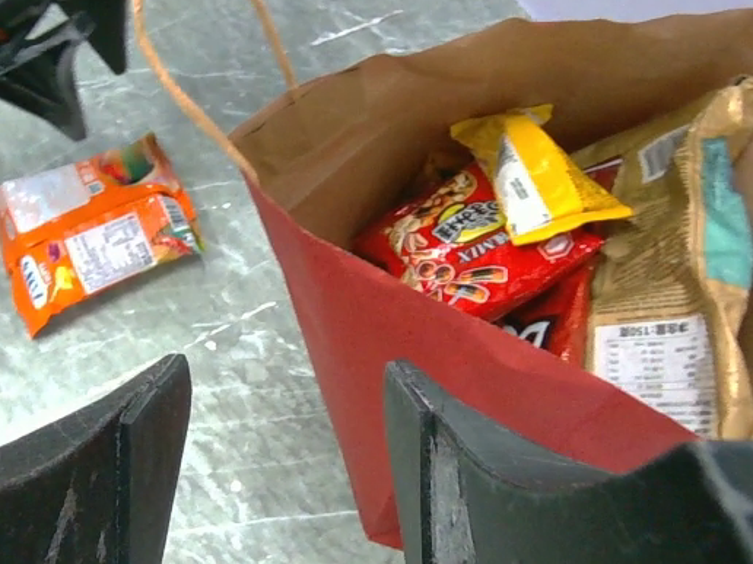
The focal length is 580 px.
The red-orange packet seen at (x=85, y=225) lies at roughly 46 cm from the camera.
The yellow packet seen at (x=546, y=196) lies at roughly 32 cm from the camera.
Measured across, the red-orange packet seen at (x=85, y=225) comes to 16 cm.
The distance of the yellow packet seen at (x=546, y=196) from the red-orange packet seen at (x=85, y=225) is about 34 cm.
